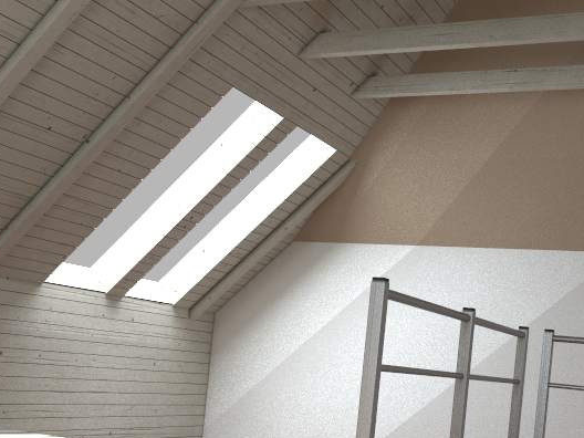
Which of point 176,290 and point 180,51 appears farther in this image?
point 176,290

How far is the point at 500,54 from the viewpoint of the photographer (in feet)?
15.3

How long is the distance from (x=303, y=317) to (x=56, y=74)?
2.55 m

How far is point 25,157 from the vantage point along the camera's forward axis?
3.56m

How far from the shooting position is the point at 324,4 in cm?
400

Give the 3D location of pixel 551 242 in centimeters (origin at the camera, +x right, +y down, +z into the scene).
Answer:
(128, 13, 498)

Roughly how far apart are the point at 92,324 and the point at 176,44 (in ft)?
5.35

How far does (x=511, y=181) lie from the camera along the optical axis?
16.1ft

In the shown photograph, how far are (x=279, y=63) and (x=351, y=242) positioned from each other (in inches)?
62.3

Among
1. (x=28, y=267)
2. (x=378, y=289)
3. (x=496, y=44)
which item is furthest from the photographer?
(x=28, y=267)

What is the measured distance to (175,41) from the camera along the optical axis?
3.59 meters

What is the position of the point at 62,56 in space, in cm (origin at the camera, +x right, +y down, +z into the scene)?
(-77, -54, 328)

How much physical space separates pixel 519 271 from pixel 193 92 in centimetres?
207

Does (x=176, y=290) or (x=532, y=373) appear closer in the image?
(x=532, y=373)

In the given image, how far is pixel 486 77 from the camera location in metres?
4.43

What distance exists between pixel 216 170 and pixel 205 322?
4.40 ft

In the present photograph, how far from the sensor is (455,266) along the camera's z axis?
5.19m

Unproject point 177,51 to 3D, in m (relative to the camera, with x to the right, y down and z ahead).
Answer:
(-0.42, -0.60, 3.59)

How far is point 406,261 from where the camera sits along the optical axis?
5304mm

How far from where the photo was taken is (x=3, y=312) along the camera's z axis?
13.3ft

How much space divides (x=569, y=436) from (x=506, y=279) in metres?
0.84

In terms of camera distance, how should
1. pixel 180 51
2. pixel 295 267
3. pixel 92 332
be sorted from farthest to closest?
pixel 295 267 → pixel 92 332 → pixel 180 51

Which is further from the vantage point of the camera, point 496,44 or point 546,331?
point 496,44
